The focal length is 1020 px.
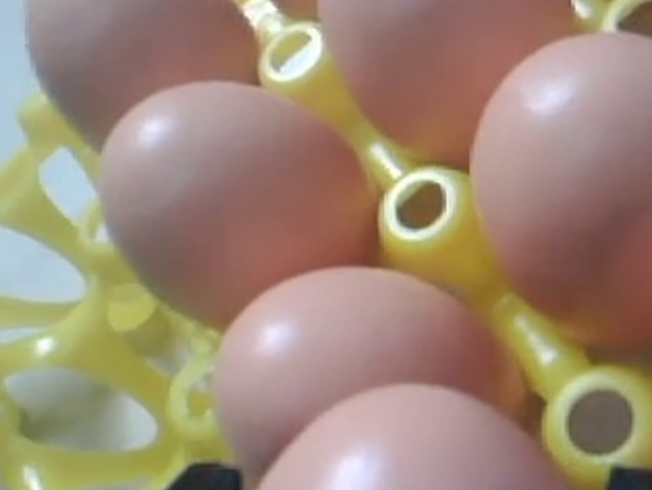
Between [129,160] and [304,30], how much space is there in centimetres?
4.8

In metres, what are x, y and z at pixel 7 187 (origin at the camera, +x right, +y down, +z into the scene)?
(-0.071, -0.013, 0.242)

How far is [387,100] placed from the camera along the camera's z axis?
167mm

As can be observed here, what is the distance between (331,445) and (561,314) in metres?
0.054

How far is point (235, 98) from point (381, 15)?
0.027 meters

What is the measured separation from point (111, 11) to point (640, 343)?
0.366ft

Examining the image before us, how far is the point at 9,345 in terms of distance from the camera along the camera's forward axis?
215 mm

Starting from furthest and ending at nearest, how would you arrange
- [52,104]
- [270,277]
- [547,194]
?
[52,104] > [270,277] > [547,194]

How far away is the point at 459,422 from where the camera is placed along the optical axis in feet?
0.336

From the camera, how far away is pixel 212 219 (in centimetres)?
16.1

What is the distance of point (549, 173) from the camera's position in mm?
133

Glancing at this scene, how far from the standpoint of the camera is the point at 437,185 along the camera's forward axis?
0.554ft

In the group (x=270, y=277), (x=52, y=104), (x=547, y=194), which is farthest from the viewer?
(x=52, y=104)

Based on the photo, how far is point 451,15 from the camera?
0.524 ft

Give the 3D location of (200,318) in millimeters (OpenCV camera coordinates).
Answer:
(-21, 12, 174)

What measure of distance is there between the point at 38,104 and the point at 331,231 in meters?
0.091

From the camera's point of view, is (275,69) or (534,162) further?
(275,69)

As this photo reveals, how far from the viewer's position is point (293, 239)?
164 mm

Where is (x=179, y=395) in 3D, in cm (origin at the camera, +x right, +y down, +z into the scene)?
(-2.5, 2.6, 17.8)

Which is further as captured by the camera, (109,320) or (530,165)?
(109,320)

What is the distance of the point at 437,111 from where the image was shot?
6.50 inches
